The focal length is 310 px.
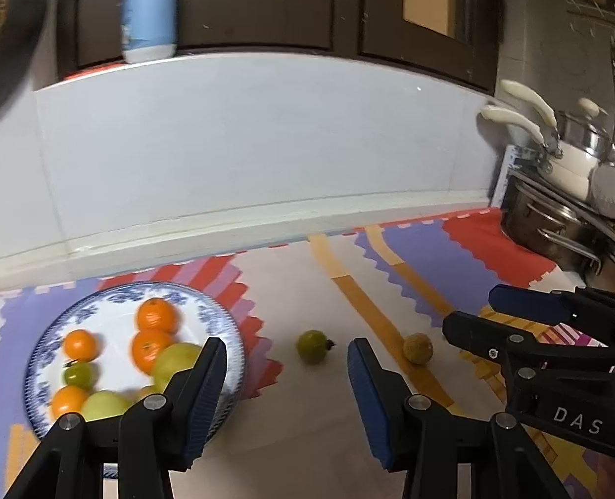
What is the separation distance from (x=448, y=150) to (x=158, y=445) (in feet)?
1.707

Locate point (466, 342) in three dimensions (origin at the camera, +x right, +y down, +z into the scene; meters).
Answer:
(0.078, 0.043, 0.127)

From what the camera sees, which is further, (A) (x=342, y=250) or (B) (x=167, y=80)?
(A) (x=342, y=250)

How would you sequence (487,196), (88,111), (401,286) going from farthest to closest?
(487,196), (401,286), (88,111)

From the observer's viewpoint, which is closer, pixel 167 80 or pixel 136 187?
pixel 167 80

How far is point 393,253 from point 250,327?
0.229 metres

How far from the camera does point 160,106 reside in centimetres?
26.4

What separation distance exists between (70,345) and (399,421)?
271mm

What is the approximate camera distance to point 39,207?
0.248 metres

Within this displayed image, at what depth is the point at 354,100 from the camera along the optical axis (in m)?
0.345

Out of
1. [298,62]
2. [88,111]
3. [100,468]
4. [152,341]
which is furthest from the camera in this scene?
[298,62]

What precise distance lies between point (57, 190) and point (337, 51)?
402mm

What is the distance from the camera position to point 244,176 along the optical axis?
345 millimetres

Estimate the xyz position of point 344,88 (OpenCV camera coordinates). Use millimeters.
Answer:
(47, -196, 332)

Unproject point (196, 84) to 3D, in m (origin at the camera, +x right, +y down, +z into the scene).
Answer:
(-0.111, -0.174, 0.267)

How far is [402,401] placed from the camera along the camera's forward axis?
3.01 inches

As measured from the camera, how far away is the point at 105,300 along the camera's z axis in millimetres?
275

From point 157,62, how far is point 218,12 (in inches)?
4.77

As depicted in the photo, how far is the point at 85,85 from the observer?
0.214 m

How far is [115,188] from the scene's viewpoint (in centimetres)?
28.5

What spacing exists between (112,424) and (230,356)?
0.582 ft

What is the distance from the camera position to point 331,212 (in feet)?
1.344

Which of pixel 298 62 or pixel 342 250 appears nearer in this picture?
pixel 298 62
